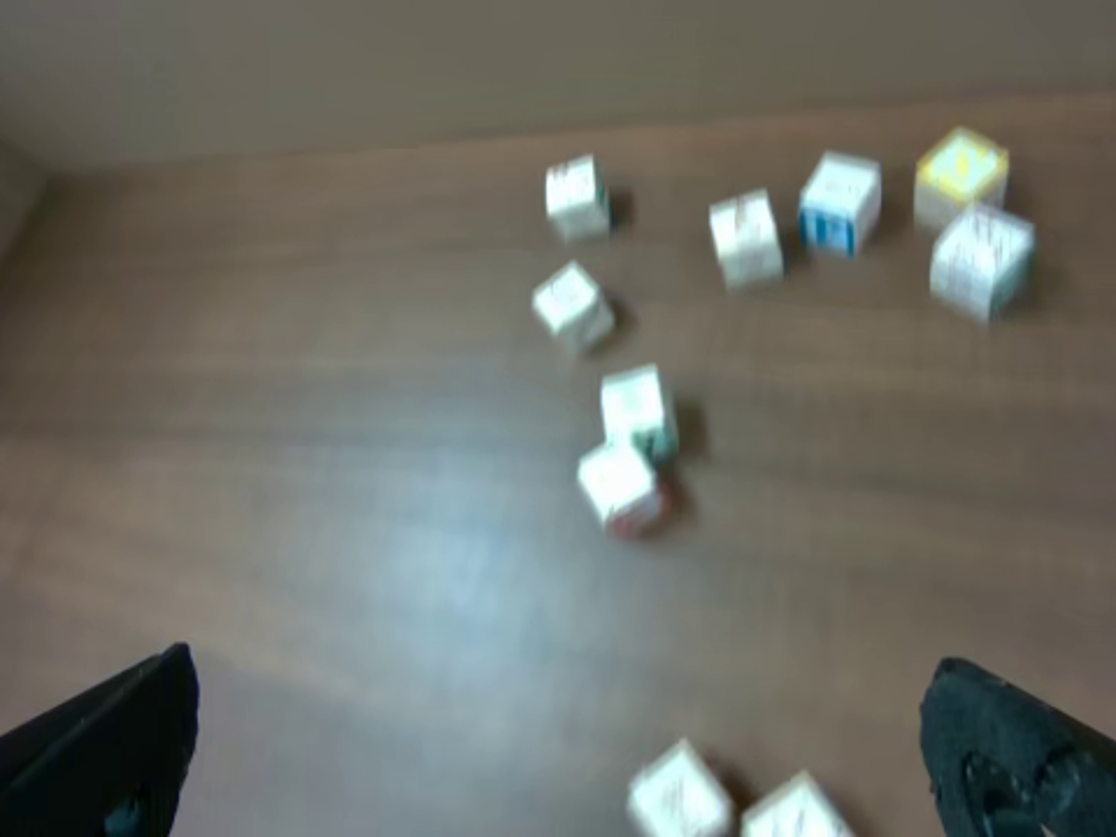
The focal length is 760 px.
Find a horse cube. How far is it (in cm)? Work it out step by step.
Pixel: (580, 212)
Edges: (566, 163), (585, 237)
Apparent span = √((585 − 566)² + (237 − 163)²) = 76 px
Real span ≈ 4.5 cm
Distance = focal length × real span / apparent span = 760 × 4.5 / 76 = 45.0 cm
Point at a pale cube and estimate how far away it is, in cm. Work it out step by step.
Pixel: (745, 233)
Edges: (737, 198), (755, 282)
Apparent span = √((755 − 737)² + (282 − 198)²) = 86 px
Real span ≈ 4.5 cm
Distance = focal length × real span / apparent span = 760 × 4.5 / 86 = 39.8 cm
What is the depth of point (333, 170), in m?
0.586
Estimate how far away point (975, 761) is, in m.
0.083
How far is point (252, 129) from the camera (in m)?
0.606
